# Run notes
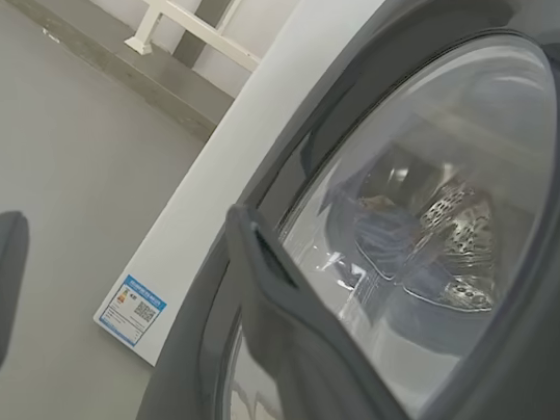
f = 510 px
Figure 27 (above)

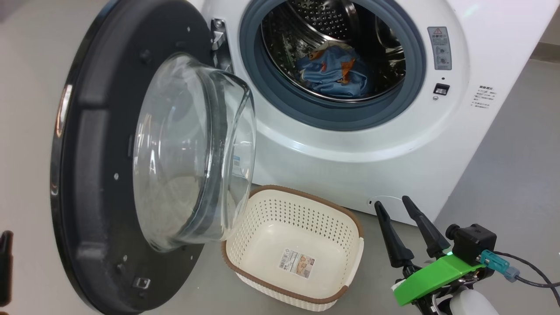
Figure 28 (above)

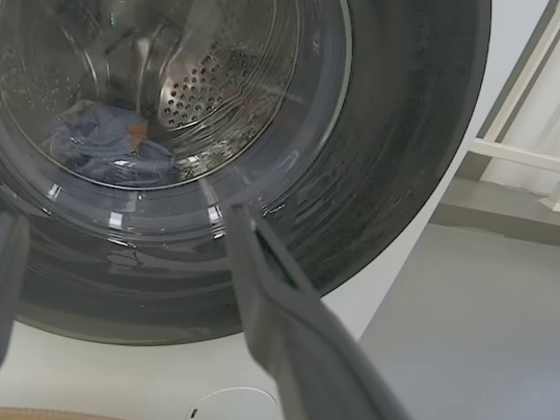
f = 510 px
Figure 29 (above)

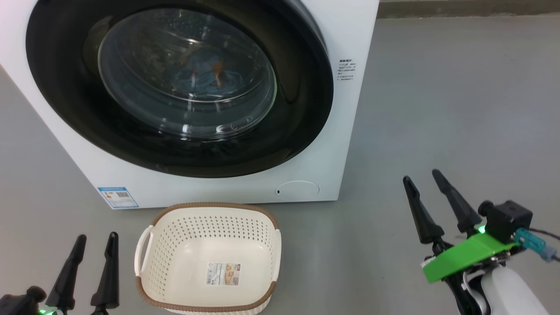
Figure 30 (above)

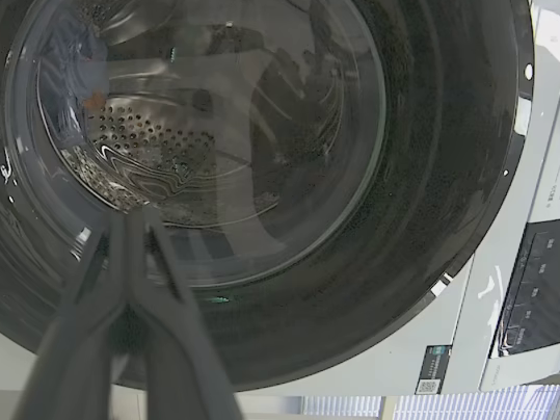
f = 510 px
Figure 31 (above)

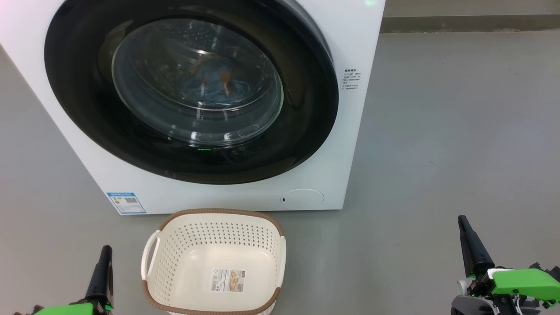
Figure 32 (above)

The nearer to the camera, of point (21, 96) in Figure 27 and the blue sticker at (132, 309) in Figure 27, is the blue sticker at (132, 309) in Figure 27.
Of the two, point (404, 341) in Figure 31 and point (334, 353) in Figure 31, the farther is point (404, 341) in Figure 31.
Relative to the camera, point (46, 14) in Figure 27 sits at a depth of 1149 mm.
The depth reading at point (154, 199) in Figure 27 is 995 mm.
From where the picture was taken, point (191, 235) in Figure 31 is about 438 mm away.
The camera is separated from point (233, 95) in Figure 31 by 391 mm.
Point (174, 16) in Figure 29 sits 367 mm from the camera.
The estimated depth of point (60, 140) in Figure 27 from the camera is 936 mm.
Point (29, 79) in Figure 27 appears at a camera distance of 1017 mm.
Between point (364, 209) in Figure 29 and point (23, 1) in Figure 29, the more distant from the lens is point (364, 209) in Figure 29.
